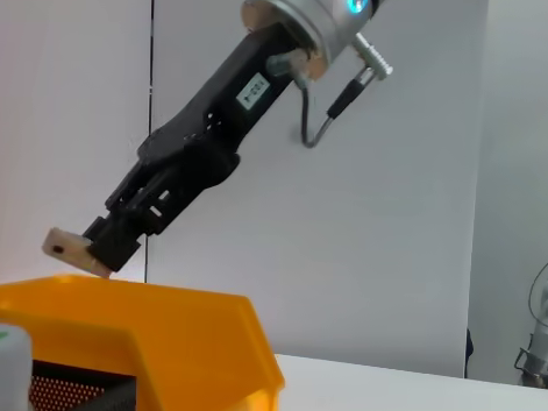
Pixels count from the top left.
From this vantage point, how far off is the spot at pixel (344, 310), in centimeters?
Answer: About 84.7 cm from the camera.
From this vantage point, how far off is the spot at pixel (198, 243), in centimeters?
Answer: About 89.5 cm from the camera.
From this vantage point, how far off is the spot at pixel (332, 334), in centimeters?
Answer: About 85.1 cm from the camera.
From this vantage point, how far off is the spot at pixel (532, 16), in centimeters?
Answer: About 257.0 cm from the camera.
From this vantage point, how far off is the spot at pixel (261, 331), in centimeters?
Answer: About 53.0 cm from the camera.
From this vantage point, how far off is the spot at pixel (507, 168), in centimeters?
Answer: About 263.0 cm from the camera.
